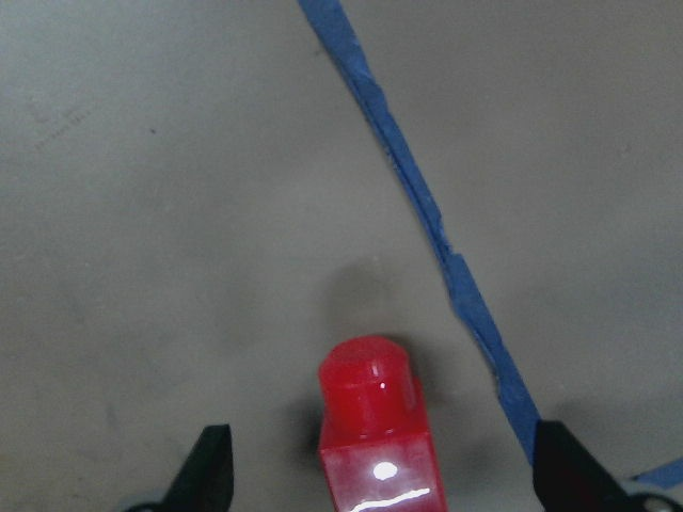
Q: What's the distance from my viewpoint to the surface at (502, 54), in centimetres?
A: Approx. 13.5 centimetres.
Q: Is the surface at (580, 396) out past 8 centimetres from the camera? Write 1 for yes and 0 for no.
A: 1
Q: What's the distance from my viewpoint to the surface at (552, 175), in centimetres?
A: Approx. 14.3 centimetres.
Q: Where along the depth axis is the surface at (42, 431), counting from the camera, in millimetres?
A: Approx. 172 millimetres.
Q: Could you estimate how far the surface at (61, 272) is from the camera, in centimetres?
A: Approx. 15.6 centimetres.
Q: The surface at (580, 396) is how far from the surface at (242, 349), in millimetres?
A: Approx. 111 millimetres.
